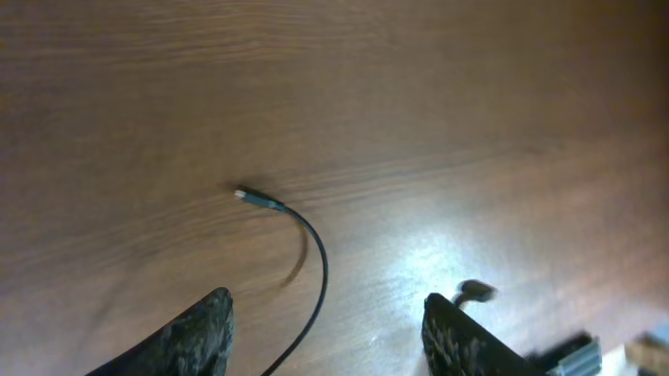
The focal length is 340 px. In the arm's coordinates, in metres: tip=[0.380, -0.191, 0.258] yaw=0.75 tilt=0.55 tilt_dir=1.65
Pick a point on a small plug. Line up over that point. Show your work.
Small plug: at (244, 195)
Spot straight below the gripper: (240, 212)
Gap right in the picture ≈ 0.003 m
Gap up in the picture ≈ 0.018 m
Picture right, in the arm's axes = (cos(yaw), sin(yaw)) = (cos(0.75), sin(0.75)) = (0.732, 0.682)
Picture up, in the arm's axes = (-sin(yaw), cos(yaw)) = (-0.682, 0.732)
Move = gap right × picture right + gap up × picture up = 0.003 × (0.732, 0.682) + 0.018 × (-0.682, 0.732) = (-0.010, 0.015) m
Goal = tip + move = (0.380, -0.191) + (-0.010, 0.015) = (0.370, -0.176) m
Length of the move = √((-0.010)² + 0.015²) = 0.018 m
Lined up already (within 0.02 m)? 0.018 < 0.02, so yes
